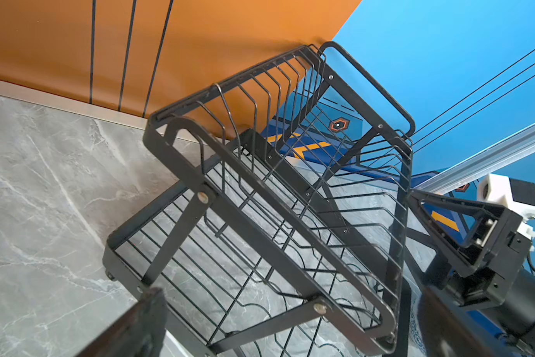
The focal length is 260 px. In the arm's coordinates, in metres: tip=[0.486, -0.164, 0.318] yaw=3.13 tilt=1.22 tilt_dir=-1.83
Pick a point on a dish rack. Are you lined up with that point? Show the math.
Dish rack: pixel (289, 275)
Going straight down, the gripper lands at: (141, 355)
Error right in the picture ≈ 0.040 m
Error up in the picture ≈ 0.029 m
Picture right, in the arm's axes = (cos(yaw), sin(yaw)) = (cos(3.13), sin(3.13)) = (-1.000, 0.012)
Picture up, in the arm's axes = (-sin(yaw), cos(yaw)) = (-0.012, -1.000)
Move = error right · picture right + error up · picture up = 0.040 · (-1.000, 0.012) + 0.029 · (-0.012, -1.000) = (-0.040, -0.029) m
New position = tip + move = (0.486, -0.164) + (-0.040, -0.029) = (0.446, -0.193) m
Distance to move = √((-0.040)² + (-0.029)²) = 0.049 m
Lined up (within 0.02 m)? 0.049 ≥ 0.02, so no
